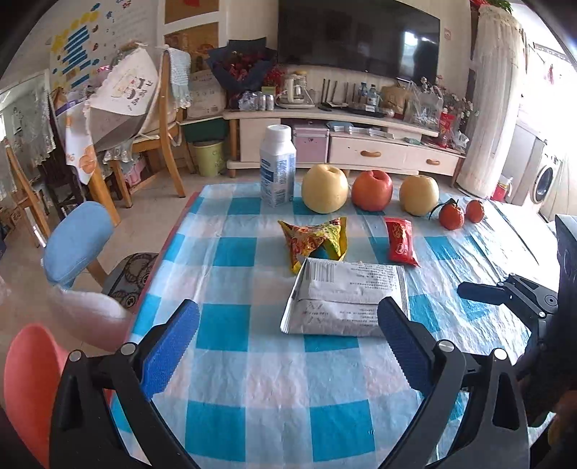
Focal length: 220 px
How far does the camera sit from the TV cabinet?
A: 1270 mm B: 488 mm C: 787 mm
=> A: 1270 mm
How far from the camera would you say the silver-white flat wrapper seen at 346,299 is?
A: 494 mm B: 742 mm C: 219 mm D: 329 mm
=> C: 219 mm
Distance from the crumpled yellow-green wrapper seen at 316,242 to the red apple seen at 371,189?
A: 99 mm B: 157 mm C: 63 mm
=> B: 157 mm
How far would I have to move to get from the white milk bottle seen at 278,166 to the red snack packet seen at 400,242 in a straight line?
A: 136 mm B: 214 mm
=> B: 214 mm
Please estimate how far the TV cabinet seen at 361,144 lies from the blue-checked tablecloth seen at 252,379.
A: 2778 mm B: 1401 mm
=> B: 1401 mm
What's the depth of the blue-checked tablecloth in this frame?
A: 348 mm B: 174 mm
=> B: 174 mm
check: width of the white milk bottle < 40 mm?
A: Yes B: No
=> B: No
